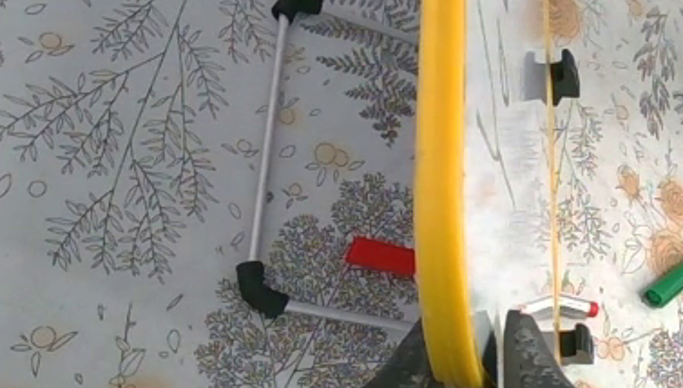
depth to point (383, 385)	10.4 centimetres
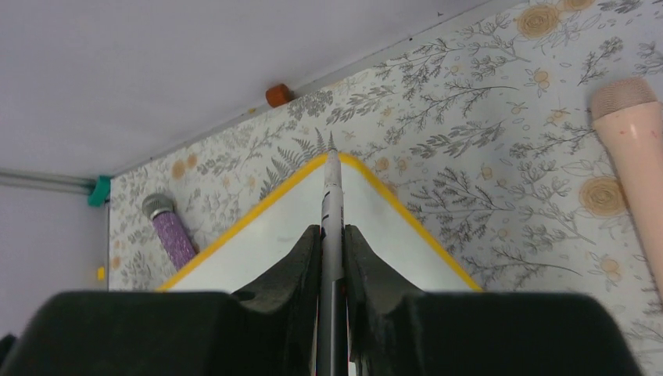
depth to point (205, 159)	61.1 centimetres
